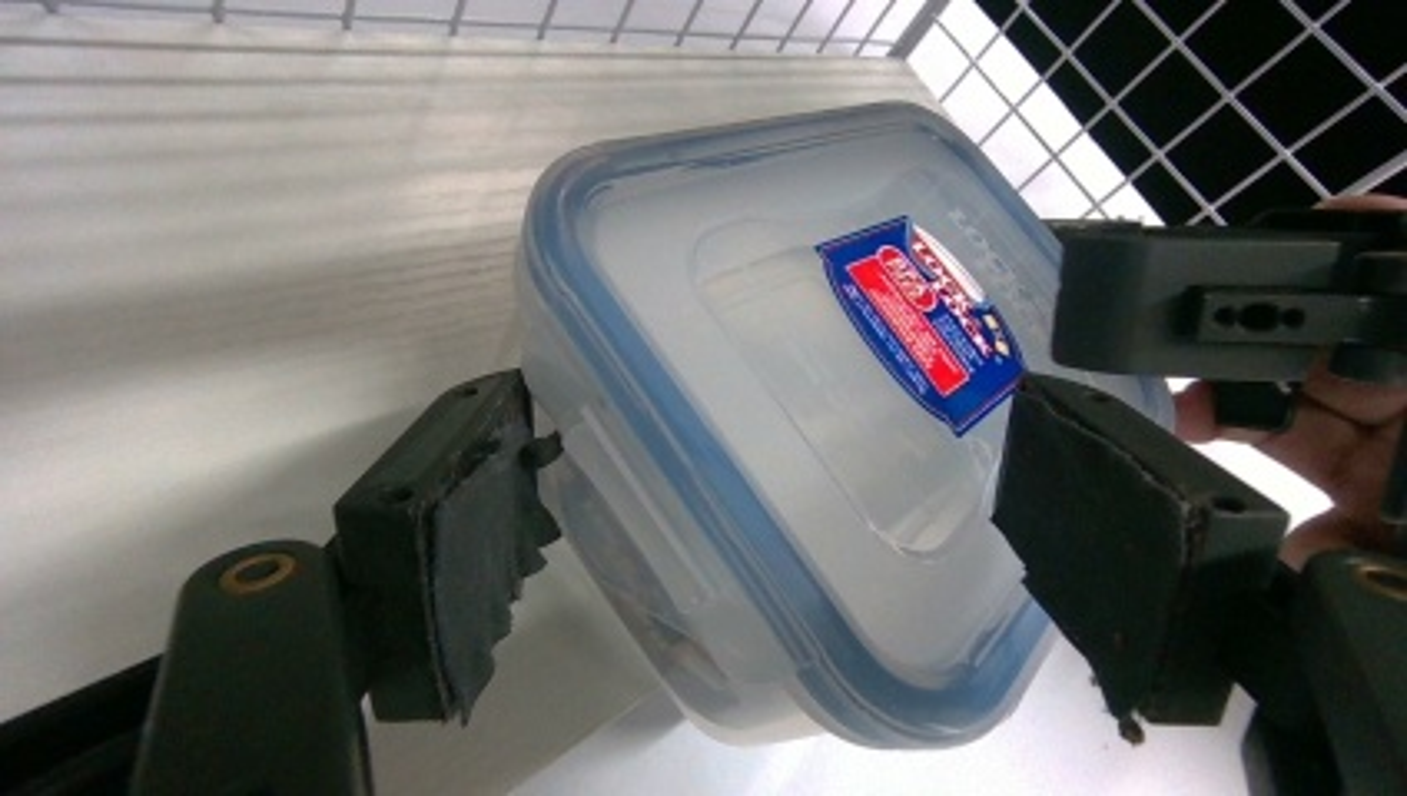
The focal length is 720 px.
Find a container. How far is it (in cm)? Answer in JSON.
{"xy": [748, 346], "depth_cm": 8.7}
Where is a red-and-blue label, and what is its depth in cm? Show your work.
Position in the image: (924, 320)
Endpoints: (862, 234), (992, 406)
Size in pixels = sqrt((992 - 862)**2 + (406 - 234)**2) = 216 px
True size ~ 3.2 cm
Depth = focal length * true size / size in pixels = 720 * 3.2 / 216 = 10.7 cm
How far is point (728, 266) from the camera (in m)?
0.09
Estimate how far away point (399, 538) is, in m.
0.06
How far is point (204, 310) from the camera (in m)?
0.12
